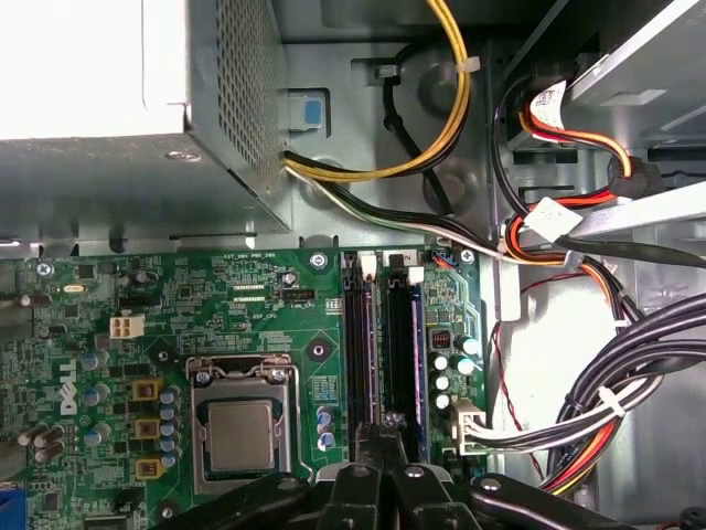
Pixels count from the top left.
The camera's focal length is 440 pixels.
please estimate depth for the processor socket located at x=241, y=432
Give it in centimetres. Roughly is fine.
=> ~20 centimetres
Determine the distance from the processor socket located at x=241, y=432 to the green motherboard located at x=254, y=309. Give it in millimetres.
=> ~58 millimetres
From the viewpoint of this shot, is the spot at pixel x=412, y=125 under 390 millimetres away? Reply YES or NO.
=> YES
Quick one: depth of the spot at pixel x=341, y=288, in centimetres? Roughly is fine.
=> ~21 centimetres
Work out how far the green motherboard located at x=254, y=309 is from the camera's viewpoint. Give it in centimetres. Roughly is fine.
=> ~21 centimetres
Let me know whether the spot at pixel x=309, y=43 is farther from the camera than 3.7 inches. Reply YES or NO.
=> YES
